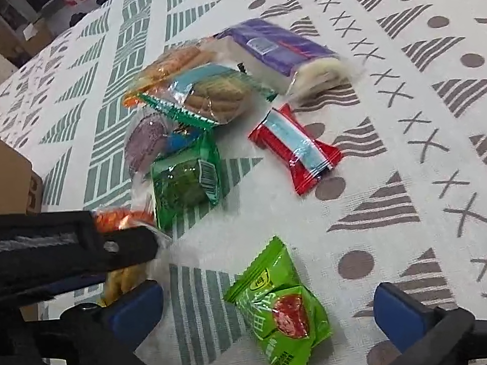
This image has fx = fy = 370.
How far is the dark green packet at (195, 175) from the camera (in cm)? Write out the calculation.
Actual span ≈ 4.5 cm
Endpoints: (154, 196), (220, 163)
Span in pixels = √((220 − 154)² + (196 − 163)²) = 74 px
Distance from the camera = focal length × actual span ÷ span in pixels = 370 × 4.5 ÷ 74 = 22.5 cm
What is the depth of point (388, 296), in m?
0.116
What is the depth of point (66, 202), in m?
0.292
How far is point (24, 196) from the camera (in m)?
0.277
